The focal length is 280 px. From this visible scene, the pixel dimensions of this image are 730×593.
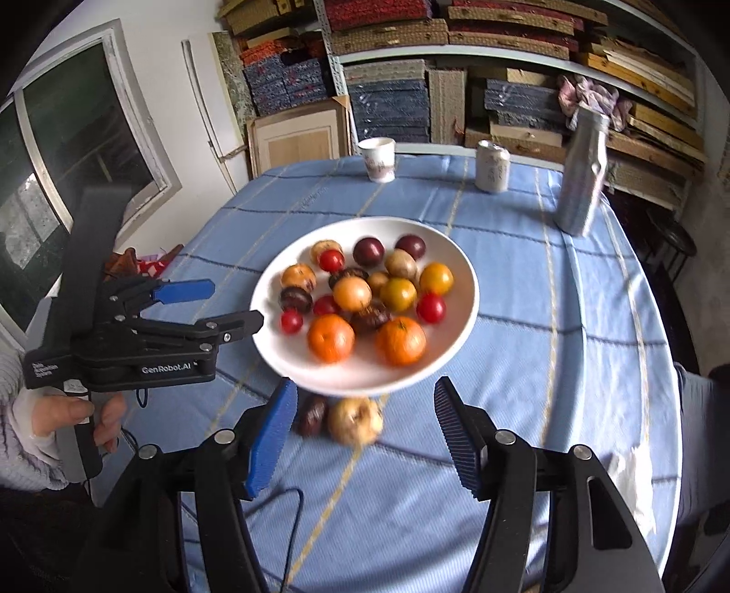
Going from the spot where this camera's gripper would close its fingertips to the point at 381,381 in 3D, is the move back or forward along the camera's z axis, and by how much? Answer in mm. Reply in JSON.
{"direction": "forward", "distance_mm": 119}

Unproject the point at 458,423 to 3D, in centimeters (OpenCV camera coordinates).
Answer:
(3.2, 3.9, 9.0)

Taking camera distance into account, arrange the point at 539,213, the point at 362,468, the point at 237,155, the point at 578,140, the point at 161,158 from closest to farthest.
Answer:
the point at 362,468 → the point at 578,140 → the point at 539,213 → the point at 161,158 → the point at 237,155

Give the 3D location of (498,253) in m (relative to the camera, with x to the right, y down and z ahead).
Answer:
(0.182, -0.079, 0.352)

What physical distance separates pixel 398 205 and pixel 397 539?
473mm

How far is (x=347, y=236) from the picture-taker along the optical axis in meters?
0.385

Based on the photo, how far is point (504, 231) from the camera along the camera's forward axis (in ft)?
1.248

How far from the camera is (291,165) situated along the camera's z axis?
2.273 ft

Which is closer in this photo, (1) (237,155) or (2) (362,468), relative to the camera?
(2) (362,468)

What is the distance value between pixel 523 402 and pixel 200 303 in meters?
0.456

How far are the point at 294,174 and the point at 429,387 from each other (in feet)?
2.091

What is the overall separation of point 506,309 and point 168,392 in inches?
17.28

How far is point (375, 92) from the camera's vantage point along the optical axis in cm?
105.8

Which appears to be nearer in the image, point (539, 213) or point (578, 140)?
point (578, 140)

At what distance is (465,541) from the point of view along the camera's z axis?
6.21 inches

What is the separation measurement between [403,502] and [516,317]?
0.224 m

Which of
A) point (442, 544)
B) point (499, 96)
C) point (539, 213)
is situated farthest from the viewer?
point (499, 96)

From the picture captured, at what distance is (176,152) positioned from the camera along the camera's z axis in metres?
1.014

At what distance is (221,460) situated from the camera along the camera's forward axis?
0.216 feet

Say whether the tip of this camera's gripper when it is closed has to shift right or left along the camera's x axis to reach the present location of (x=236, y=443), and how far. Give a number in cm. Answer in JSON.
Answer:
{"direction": "left", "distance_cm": 4.2}

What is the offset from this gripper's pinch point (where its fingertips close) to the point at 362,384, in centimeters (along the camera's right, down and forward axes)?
(-0.5, 3.0, 12.1)

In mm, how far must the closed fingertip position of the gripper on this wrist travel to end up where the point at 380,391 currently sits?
101

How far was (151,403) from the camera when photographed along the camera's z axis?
28.7 centimetres

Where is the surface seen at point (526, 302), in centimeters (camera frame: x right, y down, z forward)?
(18.9, -1.0, 29.5)

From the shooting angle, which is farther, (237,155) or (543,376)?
(237,155)

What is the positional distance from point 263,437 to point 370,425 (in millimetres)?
145

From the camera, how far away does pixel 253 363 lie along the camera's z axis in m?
0.307
